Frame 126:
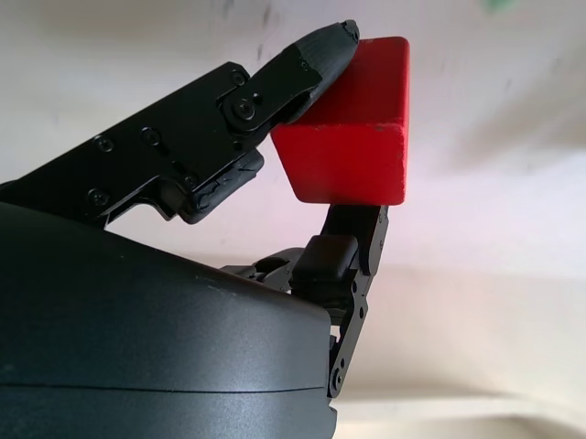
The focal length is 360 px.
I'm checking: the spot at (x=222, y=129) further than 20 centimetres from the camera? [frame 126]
No
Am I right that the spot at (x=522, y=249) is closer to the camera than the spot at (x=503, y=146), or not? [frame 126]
No
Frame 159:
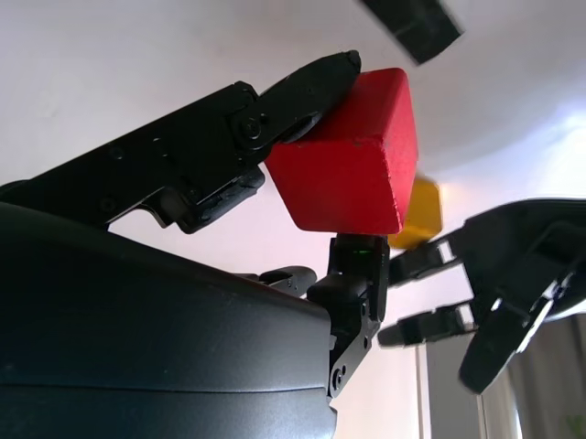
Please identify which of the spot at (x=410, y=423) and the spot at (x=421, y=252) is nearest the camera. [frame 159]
The spot at (x=421, y=252)
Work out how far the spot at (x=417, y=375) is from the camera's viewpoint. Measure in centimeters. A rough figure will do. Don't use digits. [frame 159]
One hundred thirty-two centimetres
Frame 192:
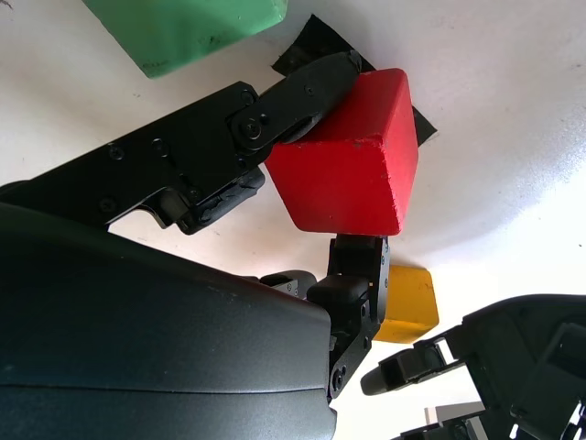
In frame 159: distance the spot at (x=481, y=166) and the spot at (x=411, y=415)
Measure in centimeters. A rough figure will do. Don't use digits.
One hundred twenty-three centimetres
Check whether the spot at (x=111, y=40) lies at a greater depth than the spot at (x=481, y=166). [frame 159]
No
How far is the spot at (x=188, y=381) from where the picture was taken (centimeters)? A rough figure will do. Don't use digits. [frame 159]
Six centimetres
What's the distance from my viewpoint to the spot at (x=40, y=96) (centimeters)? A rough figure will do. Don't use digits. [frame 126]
Twenty-four centimetres
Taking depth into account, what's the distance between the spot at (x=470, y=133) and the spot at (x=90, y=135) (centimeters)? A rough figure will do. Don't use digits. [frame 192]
Twenty centimetres
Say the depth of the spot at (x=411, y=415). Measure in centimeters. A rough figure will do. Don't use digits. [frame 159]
One hundred twenty-five centimetres
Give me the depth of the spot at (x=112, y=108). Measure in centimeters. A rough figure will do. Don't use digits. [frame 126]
Twenty-five centimetres
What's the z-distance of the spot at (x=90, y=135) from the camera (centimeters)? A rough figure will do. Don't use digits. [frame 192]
Twenty centimetres
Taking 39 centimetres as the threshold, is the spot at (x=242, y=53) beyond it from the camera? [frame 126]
No
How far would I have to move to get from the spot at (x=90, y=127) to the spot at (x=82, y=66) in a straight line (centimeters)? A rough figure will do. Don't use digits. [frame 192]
Four centimetres
